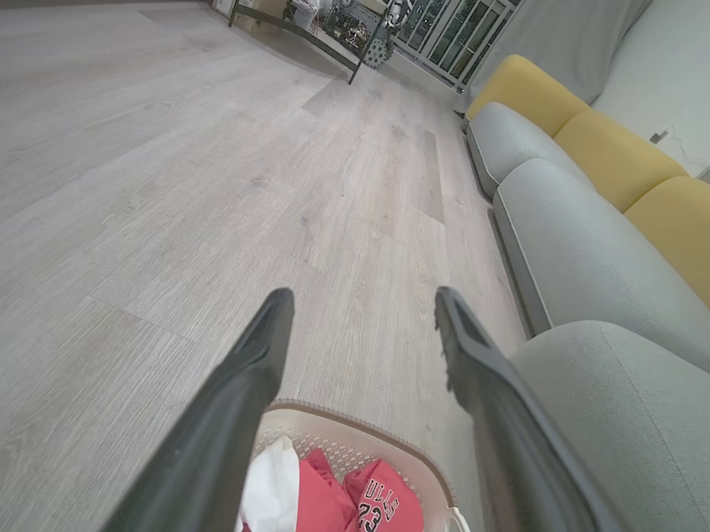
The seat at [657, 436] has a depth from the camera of 45.4 cm.
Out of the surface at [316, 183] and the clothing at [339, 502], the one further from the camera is the surface at [316, 183].
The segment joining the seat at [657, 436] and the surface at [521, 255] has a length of 95.4 cm.
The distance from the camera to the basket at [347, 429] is 48.6 cm.
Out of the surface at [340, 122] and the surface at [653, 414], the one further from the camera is the surface at [340, 122].
